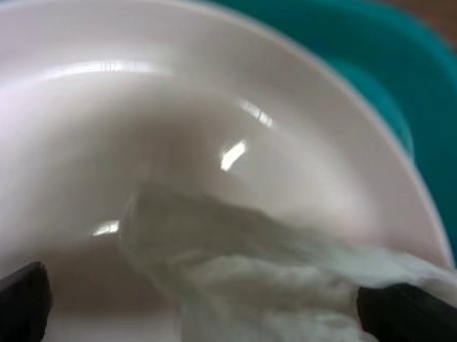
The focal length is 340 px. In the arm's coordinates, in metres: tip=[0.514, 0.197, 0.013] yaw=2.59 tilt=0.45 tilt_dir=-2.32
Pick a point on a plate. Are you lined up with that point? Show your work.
Plate: at (63, 95)
Where the gripper would land: (200, 277)
Error right in the picture ≈ -0.039 m
Error up in the picture ≈ 0.052 m
Picture right, in the arm's axes = (cos(yaw), sin(yaw)) = (cos(2.59), sin(2.59)) = (-0.852, 0.524)
Picture up, in the arm's axes = (-sin(yaw), cos(yaw)) = (-0.524, -0.852)
Move = error right × picture right + error up × picture up = -0.039 × (-0.852, 0.524) + 0.052 × (-0.524, -0.852) = (0.006, -0.065) m
Goal = tip + move = (0.514, 0.197) + (0.006, -0.065) = (0.520, 0.132) m
Length of the move = √(0.006² + (-0.065)²) = 0.065 m
Lined up (within 0.02 m)? 0.065 ≥ 0.02, so no
